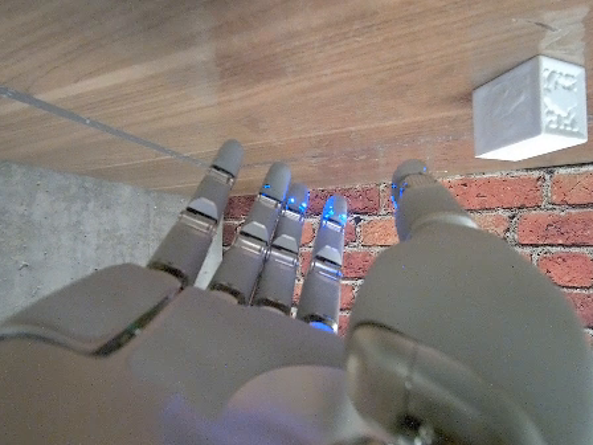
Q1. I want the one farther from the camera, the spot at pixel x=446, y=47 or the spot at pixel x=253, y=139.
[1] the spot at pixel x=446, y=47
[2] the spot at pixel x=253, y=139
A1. 2

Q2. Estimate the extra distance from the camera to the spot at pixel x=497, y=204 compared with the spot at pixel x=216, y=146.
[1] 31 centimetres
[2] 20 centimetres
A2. 2

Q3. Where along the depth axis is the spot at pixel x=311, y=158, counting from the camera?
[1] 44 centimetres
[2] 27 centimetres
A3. 1

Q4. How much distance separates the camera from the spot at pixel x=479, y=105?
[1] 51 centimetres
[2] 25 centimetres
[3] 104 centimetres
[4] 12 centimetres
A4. 2

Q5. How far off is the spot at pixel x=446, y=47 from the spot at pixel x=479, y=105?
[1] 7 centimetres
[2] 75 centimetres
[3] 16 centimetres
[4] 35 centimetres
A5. 1

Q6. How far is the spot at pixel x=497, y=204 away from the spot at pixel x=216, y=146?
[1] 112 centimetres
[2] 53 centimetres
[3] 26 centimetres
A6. 2

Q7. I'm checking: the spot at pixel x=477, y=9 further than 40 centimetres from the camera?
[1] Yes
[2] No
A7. 2

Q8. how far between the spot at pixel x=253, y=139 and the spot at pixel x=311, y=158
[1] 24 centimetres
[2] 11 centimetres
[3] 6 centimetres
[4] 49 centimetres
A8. 2

